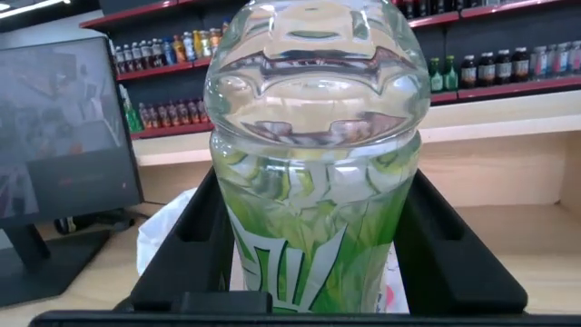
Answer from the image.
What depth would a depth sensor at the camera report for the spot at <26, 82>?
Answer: 0.497 m
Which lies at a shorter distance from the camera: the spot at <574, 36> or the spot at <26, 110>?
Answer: the spot at <26, 110>
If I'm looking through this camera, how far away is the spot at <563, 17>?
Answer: 1.634 m
